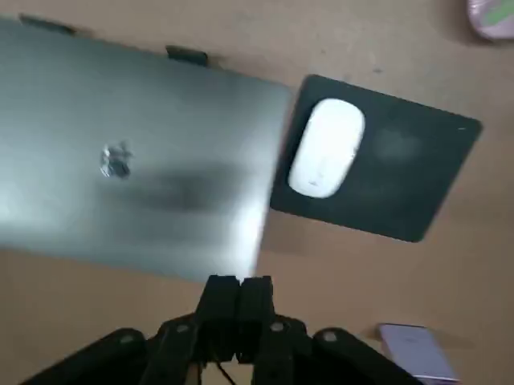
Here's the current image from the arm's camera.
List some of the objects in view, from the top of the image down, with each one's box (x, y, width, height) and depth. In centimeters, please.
1. silver laptop: [0, 19, 291, 261], 29.8 cm
2. black mouse pad: [271, 75, 210, 167], 35.7 cm
3. white computer mouse: [288, 99, 77, 99], 32.5 cm

